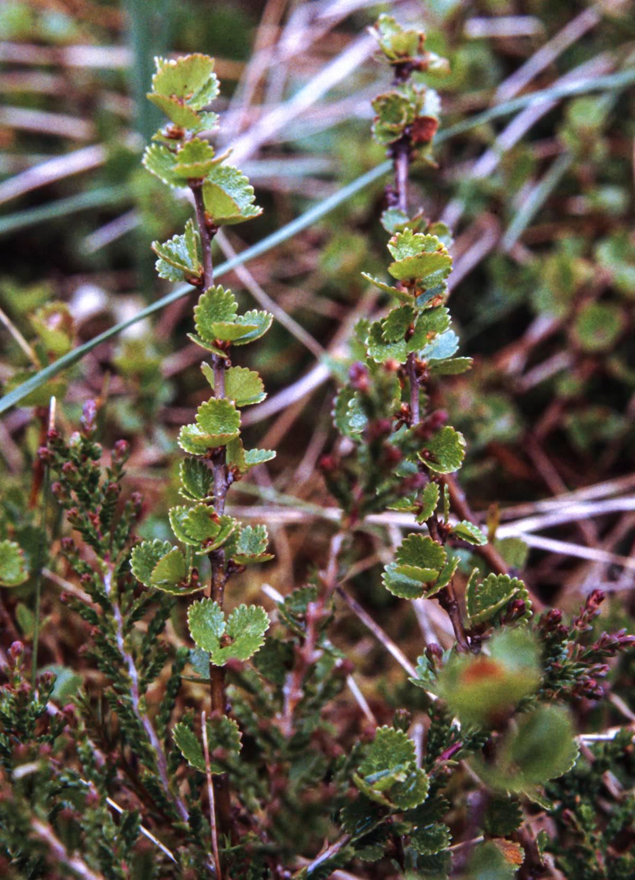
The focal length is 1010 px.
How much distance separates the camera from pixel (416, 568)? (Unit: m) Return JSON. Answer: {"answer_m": 0.177}
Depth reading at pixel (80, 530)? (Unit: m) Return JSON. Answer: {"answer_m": 0.195}
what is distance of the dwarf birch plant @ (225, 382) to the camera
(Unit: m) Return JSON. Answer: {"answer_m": 0.187}
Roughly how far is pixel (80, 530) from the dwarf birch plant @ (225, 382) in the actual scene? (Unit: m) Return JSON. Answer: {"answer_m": 0.041}
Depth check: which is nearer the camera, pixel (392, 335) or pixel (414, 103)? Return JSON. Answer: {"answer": "pixel (392, 335)"}
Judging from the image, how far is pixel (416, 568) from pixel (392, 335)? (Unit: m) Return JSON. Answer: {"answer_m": 0.043}
